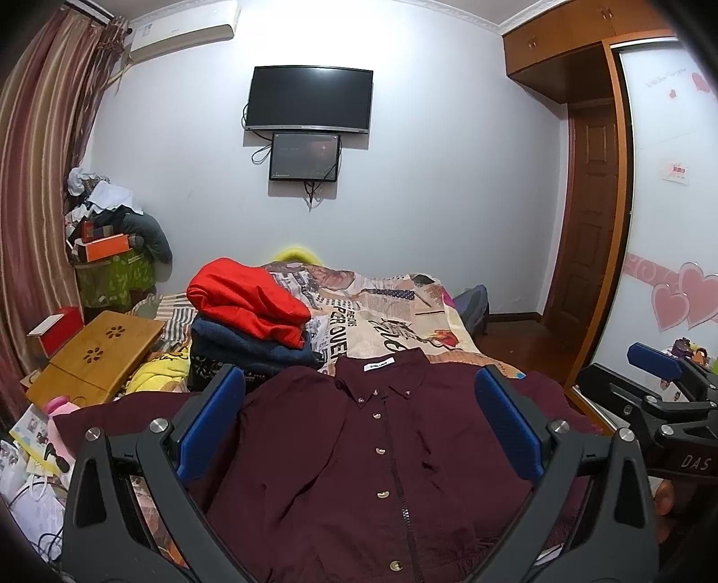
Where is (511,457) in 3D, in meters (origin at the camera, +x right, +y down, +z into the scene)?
(0.054, 0.058, 0.073)

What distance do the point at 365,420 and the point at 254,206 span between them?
1.484m

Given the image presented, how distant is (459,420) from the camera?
0.363 meters

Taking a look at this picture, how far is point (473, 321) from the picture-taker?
65.74 inches

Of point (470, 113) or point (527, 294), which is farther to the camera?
point (527, 294)

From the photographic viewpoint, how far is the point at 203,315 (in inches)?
17.39

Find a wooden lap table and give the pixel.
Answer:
[99, 354]

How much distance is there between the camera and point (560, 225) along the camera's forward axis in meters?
1.866

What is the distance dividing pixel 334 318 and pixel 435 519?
57.5 centimetres

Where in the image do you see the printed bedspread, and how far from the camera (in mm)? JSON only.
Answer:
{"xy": [386, 314], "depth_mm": 918}

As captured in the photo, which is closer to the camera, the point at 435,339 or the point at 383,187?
the point at 435,339

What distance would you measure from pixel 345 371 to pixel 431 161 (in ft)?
5.115

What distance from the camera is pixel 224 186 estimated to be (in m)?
1.454

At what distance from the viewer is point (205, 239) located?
1.539 meters

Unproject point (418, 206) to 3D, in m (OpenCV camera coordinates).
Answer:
(0.384, -0.543, 1.692)

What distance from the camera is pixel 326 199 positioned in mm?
1594

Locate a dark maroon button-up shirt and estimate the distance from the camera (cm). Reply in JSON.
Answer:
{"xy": [377, 453], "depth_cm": 32.3}

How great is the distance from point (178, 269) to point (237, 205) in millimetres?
600

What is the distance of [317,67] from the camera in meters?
1.227
